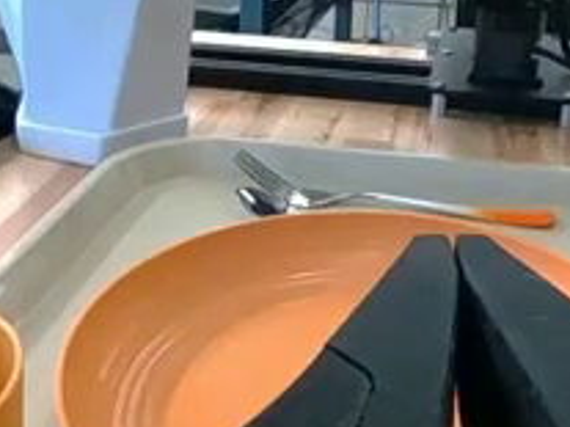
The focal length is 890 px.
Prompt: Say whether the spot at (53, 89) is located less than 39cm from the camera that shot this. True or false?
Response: false

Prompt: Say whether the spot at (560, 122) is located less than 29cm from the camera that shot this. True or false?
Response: false

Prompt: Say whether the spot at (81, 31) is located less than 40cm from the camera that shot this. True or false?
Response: false

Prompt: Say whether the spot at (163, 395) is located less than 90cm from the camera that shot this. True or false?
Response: true

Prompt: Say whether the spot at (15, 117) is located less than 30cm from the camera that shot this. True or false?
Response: false

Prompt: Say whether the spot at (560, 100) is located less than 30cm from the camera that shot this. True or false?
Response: false

